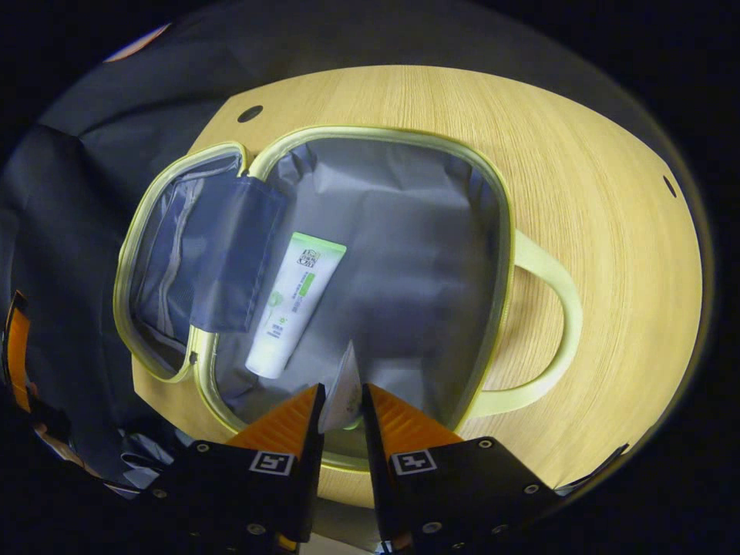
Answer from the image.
Q1. From where this photo was taken, how far away is the point at column 396, row 442? Roughly is fine. Write numbers in words.
A1. Three inches

Q2. Does the point at column 287, row 267 sit beyond the 21 inches mark from the camera? True or false?
A2. False

Q3. Where in the image can you see a pale-green suitcase?
A3. column 499, row 200

